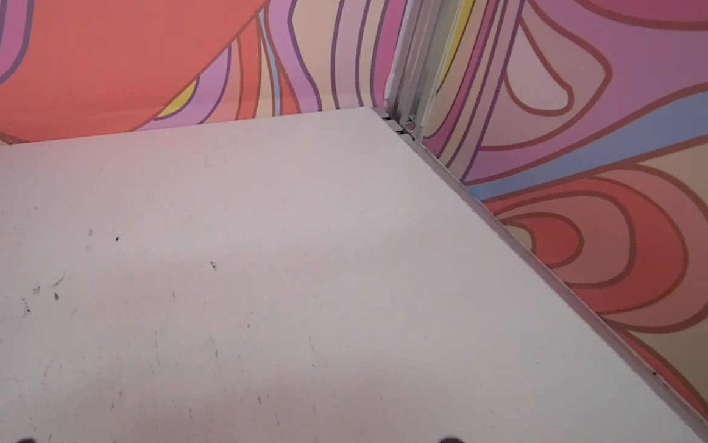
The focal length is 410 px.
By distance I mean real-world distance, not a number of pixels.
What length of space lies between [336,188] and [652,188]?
0.635 feet

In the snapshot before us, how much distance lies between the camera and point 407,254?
0.295 m

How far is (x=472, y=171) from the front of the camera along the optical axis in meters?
0.444

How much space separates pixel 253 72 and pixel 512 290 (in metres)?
0.293

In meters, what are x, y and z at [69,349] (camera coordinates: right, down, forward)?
(-0.151, 0.065, 0.187)

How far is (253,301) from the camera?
0.782 feet

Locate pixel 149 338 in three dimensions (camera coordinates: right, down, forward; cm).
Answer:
(-11.2, 6.0, 20.4)

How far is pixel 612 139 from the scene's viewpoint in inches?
12.86

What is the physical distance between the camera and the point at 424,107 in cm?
49.3

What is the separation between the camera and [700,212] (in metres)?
0.291

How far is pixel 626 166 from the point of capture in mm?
321

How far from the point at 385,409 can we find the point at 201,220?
167 millimetres

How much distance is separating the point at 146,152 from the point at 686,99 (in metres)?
0.364

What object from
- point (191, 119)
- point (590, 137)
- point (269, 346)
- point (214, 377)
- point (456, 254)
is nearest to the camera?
point (214, 377)

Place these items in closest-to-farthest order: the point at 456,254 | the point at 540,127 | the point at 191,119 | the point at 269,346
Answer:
1. the point at 269,346
2. the point at 456,254
3. the point at 540,127
4. the point at 191,119

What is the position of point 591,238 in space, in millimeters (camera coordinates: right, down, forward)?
(160, 12, 347)

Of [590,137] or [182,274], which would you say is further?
[590,137]

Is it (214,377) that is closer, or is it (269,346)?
(214,377)

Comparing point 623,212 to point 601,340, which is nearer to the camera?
point 601,340

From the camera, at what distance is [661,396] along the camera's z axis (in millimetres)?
253

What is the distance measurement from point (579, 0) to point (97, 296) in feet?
1.212

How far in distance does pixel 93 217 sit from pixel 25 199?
6.2 cm

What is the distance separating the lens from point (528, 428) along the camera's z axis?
0.223 meters
